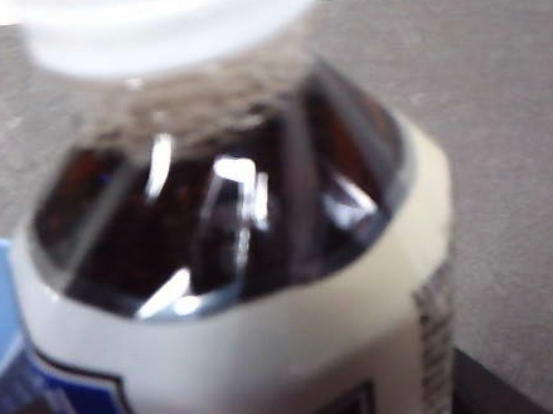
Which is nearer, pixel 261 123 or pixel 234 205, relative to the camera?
pixel 234 205

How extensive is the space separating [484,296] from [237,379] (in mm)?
220

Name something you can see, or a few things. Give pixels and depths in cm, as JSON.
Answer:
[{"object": "bottle", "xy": [243, 278], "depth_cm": 6.8}]

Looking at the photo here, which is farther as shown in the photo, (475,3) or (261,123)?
(475,3)

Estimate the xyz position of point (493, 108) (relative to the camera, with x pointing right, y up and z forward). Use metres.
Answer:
(0.140, 0.064, 0.367)

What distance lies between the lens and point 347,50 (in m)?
0.477

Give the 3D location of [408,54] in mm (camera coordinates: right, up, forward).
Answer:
(104, 121, 448)

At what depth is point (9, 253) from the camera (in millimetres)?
179

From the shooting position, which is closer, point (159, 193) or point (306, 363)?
point (306, 363)

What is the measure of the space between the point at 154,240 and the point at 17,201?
1.190ft

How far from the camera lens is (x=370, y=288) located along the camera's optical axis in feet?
0.235

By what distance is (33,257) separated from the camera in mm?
78

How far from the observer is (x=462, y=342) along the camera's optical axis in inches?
9.53

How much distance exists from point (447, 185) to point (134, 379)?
27.5cm

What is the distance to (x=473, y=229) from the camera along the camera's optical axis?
0.290m

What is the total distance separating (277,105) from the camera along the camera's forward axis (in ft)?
0.505

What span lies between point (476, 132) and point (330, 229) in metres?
0.296

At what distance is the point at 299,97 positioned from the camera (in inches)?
7.35
